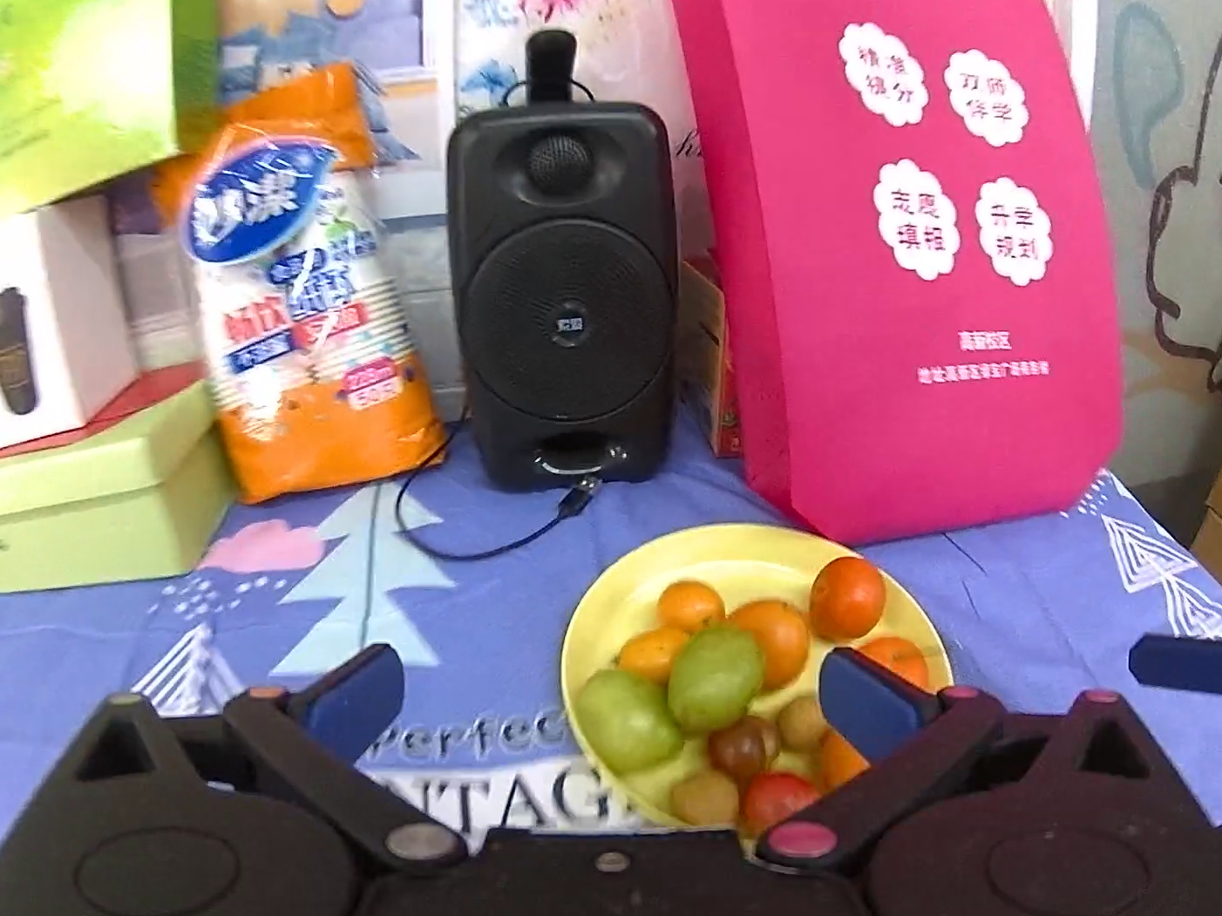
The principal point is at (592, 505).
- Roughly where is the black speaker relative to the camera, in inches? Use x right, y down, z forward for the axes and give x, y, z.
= (-0.9, -5.9, 12.7)
